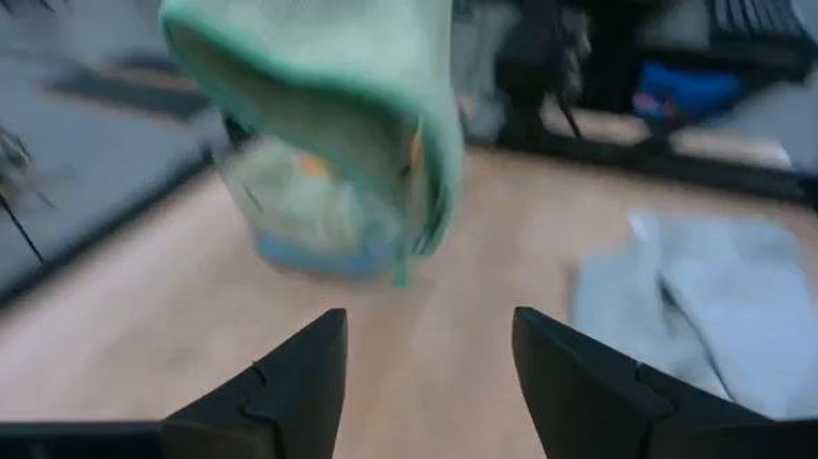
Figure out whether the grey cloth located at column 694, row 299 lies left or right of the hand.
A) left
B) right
B)

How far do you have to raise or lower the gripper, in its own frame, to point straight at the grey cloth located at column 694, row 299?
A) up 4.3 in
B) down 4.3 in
B)

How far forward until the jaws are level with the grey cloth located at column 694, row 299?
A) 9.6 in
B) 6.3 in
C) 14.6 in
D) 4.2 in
A)

